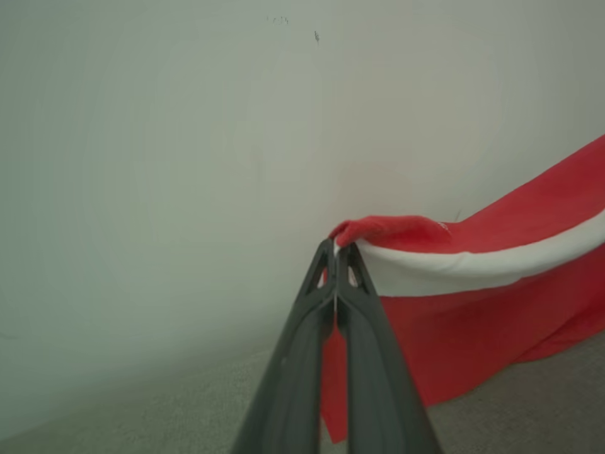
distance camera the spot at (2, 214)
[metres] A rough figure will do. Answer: I'd say 0.25 m.
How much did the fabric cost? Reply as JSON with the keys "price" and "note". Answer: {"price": null, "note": "The price can't be told from the photo."}
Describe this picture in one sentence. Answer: A dark two-fingered gripper holds the end of a red cloth with a white band, which stretches off to the right in front of a pale wall.
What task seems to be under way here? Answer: The gripper seems to be lifting or handling a piece of fabric.
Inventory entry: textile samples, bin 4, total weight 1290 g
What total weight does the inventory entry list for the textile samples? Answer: 1290 g
